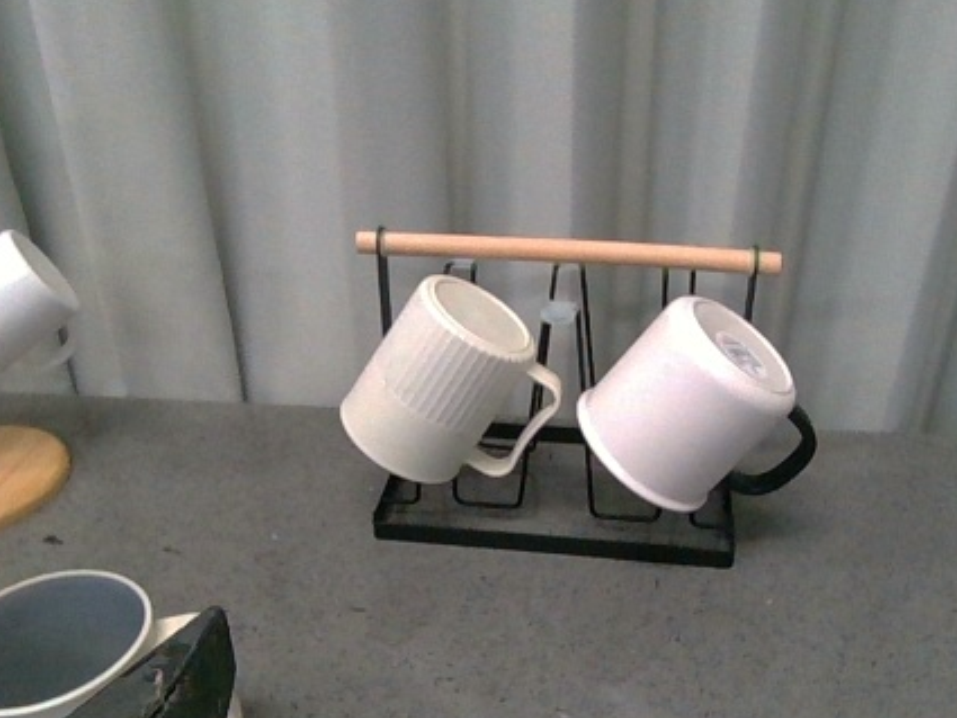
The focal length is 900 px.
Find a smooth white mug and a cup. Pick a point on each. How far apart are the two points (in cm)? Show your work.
Smooth white mug: at (1, 300), depth ≈ 53.9 cm
Cup: at (455, 352), depth ≈ 47.8 cm
Offset in the image plane ≈ 28.2 cm
Depth offset = 53.9 − 47.8 = 6.1 cm
Total distance = √(offset in the image plane² + depth offset²) = √(28.2² + 6.1²) = 28.9 cm
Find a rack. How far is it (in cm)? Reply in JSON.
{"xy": [557, 507], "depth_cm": 59.2}
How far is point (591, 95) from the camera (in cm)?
59.3
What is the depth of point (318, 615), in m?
0.507
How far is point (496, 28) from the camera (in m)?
0.582
